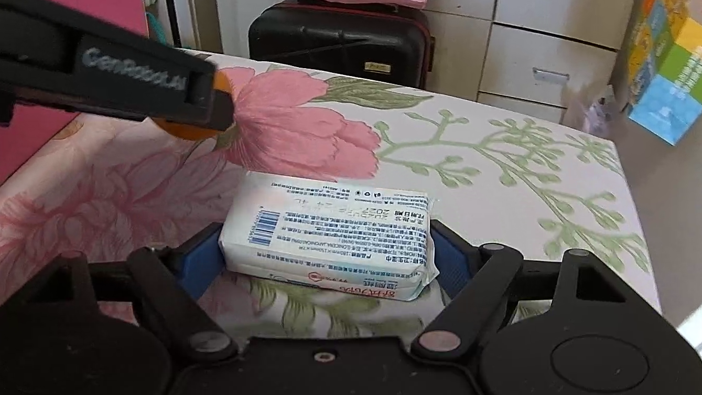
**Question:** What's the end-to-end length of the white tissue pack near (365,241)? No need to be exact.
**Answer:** 7 cm

